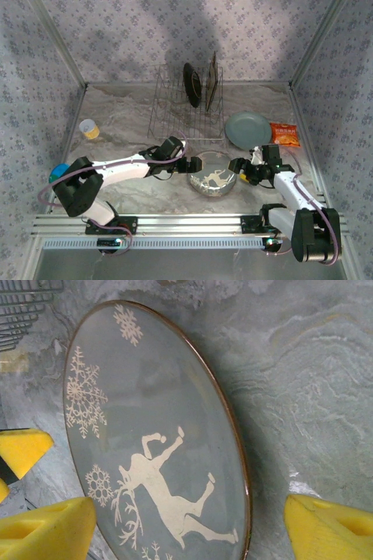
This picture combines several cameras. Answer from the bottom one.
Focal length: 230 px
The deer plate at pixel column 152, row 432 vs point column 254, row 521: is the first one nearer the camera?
No

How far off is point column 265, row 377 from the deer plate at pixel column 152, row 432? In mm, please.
85

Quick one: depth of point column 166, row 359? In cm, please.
12.7

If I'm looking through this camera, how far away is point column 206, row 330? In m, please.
0.123

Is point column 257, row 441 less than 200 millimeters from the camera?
Yes

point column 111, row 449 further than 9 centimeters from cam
Yes

